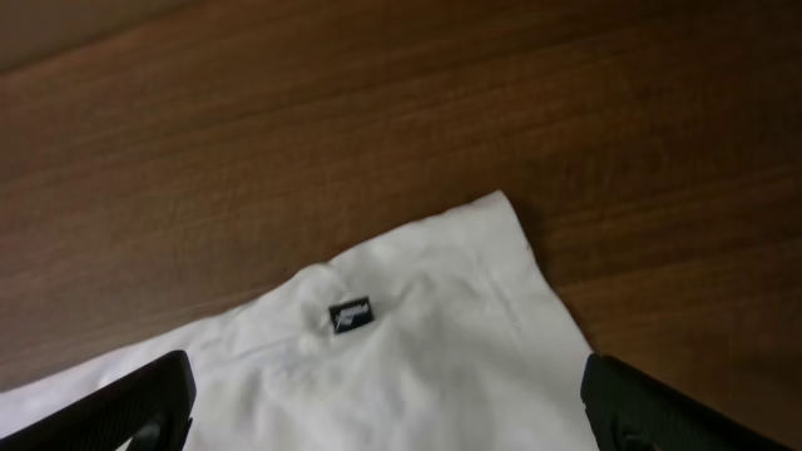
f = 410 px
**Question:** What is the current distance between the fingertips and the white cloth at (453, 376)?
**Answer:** 65 millimetres

